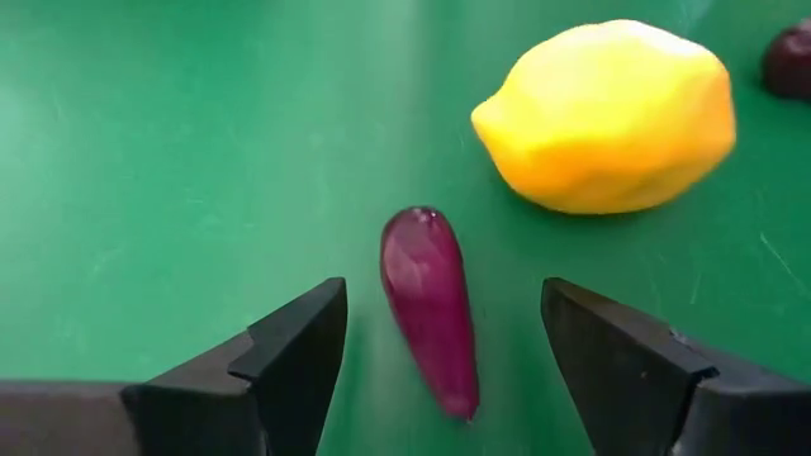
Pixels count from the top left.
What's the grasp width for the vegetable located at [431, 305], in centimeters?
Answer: Approx. 2.0 cm.
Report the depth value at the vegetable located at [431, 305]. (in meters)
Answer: Approx. 0.109 m.
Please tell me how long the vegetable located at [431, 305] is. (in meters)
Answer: Approx. 0.056 m.
